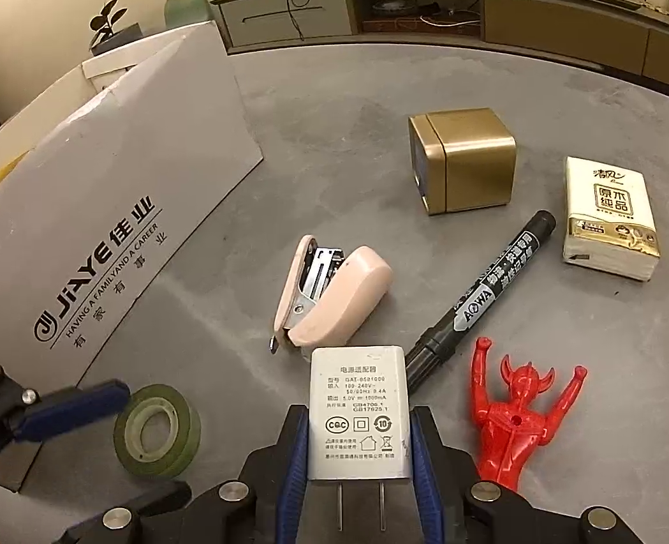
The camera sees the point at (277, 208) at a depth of 25cm.
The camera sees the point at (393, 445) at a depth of 10cm.
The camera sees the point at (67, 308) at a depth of 18cm.
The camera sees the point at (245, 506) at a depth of 7cm.
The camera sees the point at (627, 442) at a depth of 12cm.
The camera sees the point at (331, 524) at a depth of 13cm.
